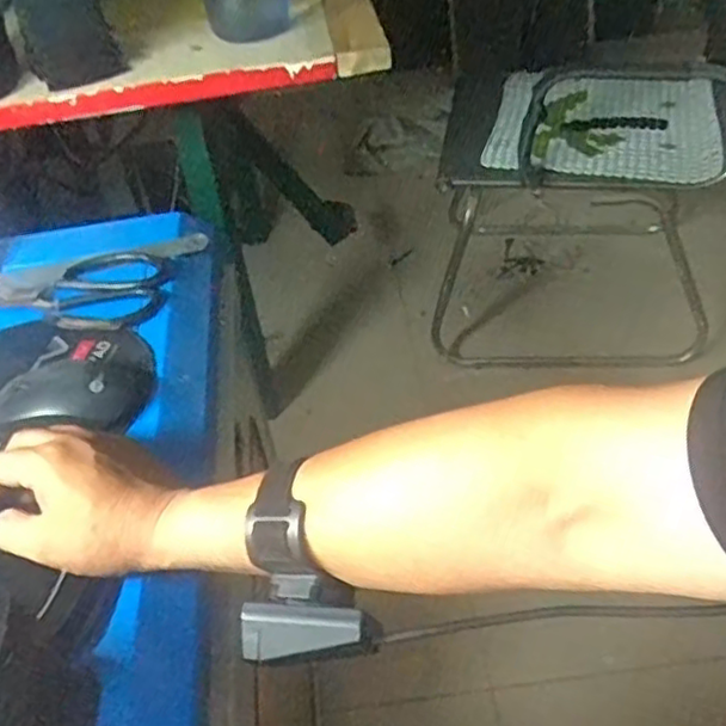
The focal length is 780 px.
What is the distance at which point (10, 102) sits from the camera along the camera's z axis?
1.01 meters

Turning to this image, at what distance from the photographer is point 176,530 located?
0.43 metres

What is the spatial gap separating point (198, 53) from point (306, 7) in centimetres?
19.8

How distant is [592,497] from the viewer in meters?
0.32

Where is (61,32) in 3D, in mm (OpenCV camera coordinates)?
(-393, -429, 1026)

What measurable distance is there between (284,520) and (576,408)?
15.6cm

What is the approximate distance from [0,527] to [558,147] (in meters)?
1.34

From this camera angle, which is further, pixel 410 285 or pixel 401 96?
pixel 401 96

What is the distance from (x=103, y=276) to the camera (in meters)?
0.70

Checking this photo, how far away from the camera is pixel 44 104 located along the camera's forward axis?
1.01 m

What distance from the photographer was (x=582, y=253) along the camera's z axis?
2.17 metres

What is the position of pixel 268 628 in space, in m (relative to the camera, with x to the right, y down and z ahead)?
(-0.049, 0.138, 0.400)

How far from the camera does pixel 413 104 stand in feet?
8.33

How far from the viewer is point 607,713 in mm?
1060

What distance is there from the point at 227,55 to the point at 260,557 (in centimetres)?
82.6

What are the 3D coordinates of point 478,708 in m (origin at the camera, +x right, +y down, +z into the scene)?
(0.162, 0.487, 1.085)

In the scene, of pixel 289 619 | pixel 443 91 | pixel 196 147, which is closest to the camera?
pixel 289 619

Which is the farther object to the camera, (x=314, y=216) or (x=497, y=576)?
(x=314, y=216)

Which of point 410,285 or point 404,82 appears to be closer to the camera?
point 410,285

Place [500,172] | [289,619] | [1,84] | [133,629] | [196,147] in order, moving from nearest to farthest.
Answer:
[289,619] < [133,629] < [1,84] < [196,147] < [500,172]

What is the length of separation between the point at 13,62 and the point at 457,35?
1.55 metres

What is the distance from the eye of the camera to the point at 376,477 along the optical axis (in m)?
0.37

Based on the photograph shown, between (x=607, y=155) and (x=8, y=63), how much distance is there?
105.9 cm
